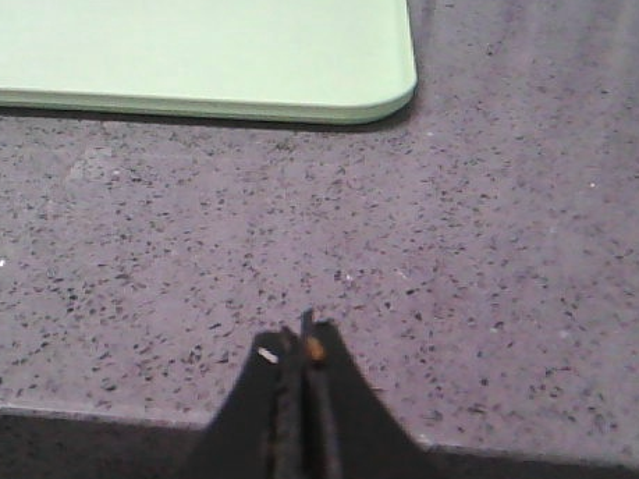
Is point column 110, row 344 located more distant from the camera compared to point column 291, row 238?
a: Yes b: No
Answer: b
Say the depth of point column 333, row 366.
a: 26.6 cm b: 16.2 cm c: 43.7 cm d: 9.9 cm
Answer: d
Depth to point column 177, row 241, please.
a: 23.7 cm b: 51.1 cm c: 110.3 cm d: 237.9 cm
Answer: a
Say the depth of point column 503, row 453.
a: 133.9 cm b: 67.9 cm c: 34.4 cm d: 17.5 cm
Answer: d
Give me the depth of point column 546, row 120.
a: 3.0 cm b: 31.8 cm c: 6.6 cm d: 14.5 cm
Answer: b
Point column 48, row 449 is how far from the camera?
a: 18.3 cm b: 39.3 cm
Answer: a
